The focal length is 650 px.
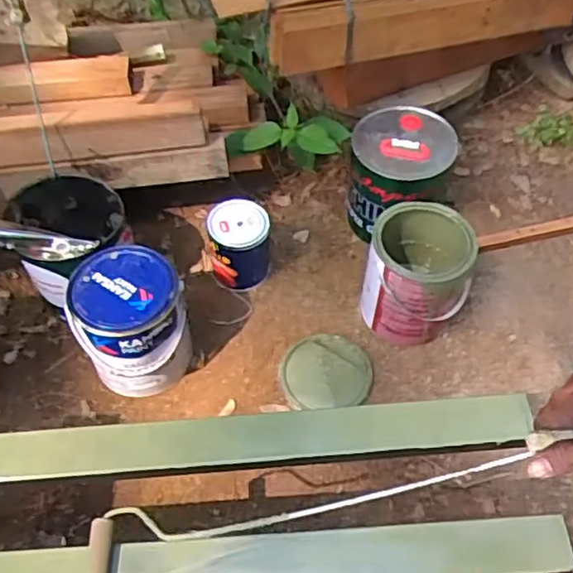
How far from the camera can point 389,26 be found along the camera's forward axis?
3.559 feet

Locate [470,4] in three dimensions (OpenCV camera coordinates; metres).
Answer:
(0.320, -0.489, 1.129)

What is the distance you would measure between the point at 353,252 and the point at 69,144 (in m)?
0.547

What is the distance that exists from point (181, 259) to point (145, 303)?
29.9 centimetres

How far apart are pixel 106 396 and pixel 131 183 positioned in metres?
0.383

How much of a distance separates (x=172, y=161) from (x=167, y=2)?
1.693ft

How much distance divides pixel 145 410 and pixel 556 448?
73.4 cm

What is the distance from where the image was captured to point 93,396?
108.0 cm

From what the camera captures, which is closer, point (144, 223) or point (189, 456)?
point (189, 456)

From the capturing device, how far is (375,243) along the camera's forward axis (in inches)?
40.37

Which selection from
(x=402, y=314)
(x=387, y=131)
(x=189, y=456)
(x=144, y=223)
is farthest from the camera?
(x=144, y=223)

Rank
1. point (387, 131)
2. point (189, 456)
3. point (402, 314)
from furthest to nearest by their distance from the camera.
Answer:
point (387, 131)
point (402, 314)
point (189, 456)

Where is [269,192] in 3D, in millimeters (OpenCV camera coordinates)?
(-35, -193, 1336)

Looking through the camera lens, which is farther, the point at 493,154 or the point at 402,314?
the point at 493,154

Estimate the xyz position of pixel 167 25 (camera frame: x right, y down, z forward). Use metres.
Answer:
(-0.253, -0.556, 1.394)

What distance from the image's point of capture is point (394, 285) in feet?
3.337

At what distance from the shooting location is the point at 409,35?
1117 millimetres

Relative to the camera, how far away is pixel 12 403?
1.082 meters

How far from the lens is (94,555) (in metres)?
0.664

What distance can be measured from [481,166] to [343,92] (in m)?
0.356

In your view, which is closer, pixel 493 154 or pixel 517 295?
pixel 517 295

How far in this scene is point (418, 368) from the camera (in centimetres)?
110.7

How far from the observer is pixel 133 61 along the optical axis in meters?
1.310
